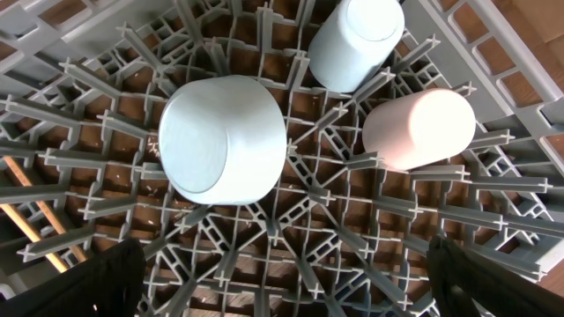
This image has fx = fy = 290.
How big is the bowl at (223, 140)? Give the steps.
Actual span: about 10.3 cm
Edges: (222, 77), (222, 204)
Span in pixels = 204 - 77 = 127 px
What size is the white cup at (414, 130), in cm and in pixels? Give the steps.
Actual span: about 10.4 cm
Edges: (363, 146), (473, 113)
Span in pixels = sqrt((473 - 363)^2 + (146 - 113)^2) = 115 px
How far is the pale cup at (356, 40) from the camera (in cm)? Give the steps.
Actual span: about 6.3 cm
Edges: (328, 18), (383, 61)
Span in pixels = sqrt((383 - 328)^2 + (61 - 18)^2) = 70 px
Distance = focal length * actual span / span in pixels = 290 * 6.3 / 70 = 26.1 cm
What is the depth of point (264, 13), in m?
0.25
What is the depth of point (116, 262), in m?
0.08
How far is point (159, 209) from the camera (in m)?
0.31
